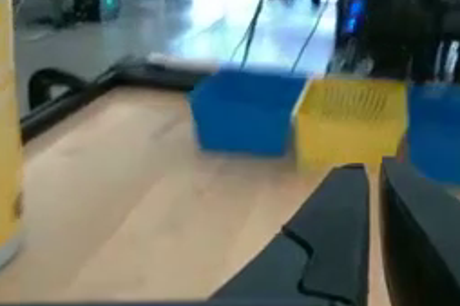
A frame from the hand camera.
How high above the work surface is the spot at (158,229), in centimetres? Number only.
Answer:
0.0
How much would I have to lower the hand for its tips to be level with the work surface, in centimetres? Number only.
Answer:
20.8
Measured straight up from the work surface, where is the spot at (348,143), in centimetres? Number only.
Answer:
3.4
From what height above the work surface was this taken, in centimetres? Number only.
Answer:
25.6
